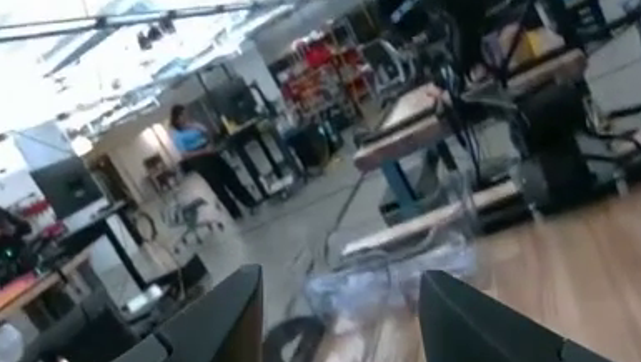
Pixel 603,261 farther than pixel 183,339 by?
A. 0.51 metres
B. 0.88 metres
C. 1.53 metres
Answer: A.
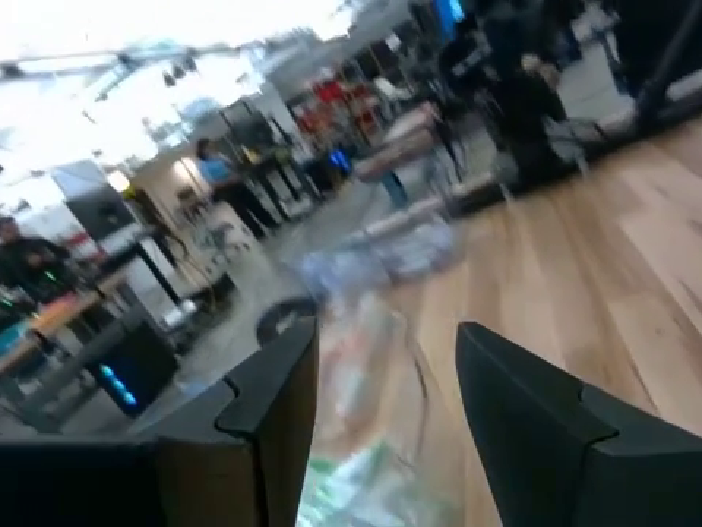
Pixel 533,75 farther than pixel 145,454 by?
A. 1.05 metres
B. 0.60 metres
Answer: B.
